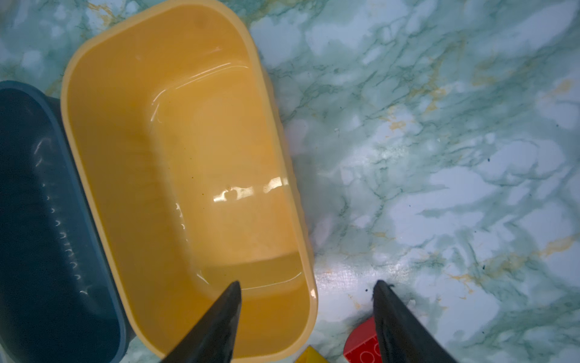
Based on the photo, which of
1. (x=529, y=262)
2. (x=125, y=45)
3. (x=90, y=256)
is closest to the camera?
(x=125, y=45)

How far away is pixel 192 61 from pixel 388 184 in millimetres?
205

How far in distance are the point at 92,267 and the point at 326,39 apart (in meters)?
0.366

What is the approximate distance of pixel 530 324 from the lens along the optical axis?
0.585 feet

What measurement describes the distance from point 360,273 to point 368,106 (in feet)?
0.483

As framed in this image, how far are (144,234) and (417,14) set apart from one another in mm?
298

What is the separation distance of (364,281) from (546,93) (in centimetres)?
20.7

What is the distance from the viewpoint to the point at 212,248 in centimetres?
22.1

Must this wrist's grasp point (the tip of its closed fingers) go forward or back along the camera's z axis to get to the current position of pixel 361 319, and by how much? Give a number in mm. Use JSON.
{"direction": "back", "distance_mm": 19}

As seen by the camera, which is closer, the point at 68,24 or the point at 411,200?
the point at 411,200

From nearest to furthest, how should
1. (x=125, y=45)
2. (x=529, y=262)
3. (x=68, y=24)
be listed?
(x=125, y=45) → (x=529, y=262) → (x=68, y=24)

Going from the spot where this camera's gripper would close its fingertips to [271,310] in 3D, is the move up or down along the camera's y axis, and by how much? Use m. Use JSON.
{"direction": "down", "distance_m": 0.067}

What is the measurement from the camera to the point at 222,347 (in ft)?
0.249

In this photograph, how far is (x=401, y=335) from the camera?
0.060 metres

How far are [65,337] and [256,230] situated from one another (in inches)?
9.81

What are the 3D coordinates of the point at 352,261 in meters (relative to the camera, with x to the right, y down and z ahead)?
(0.046, 0.077, 0.198)

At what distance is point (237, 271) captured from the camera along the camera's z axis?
219 mm

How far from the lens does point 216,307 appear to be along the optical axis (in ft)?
0.237

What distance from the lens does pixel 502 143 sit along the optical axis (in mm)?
165

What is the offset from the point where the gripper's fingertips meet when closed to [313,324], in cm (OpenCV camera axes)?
(0.7, 4.5, 4.6)

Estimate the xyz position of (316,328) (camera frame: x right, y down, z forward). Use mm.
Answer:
(11, 150, 215)

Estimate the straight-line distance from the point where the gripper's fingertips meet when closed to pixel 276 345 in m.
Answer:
0.094

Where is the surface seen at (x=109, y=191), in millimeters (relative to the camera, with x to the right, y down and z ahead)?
(-165, 11, 171)

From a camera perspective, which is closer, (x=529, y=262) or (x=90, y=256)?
(x=529, y=262)

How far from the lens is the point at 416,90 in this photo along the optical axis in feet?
0.562

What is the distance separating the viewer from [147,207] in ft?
0.644
